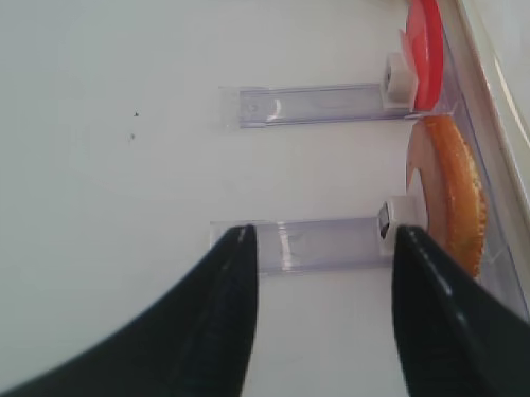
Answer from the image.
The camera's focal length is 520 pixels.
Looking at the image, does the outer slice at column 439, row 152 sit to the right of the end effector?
Yes.
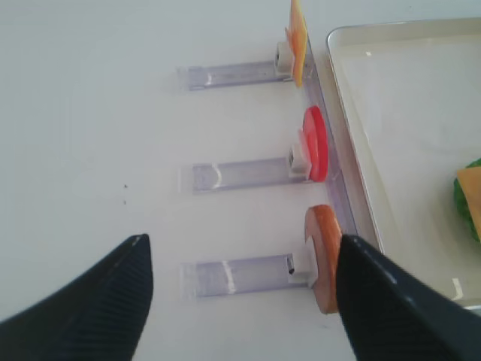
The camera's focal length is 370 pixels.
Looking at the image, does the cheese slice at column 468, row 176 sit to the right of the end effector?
Yes.
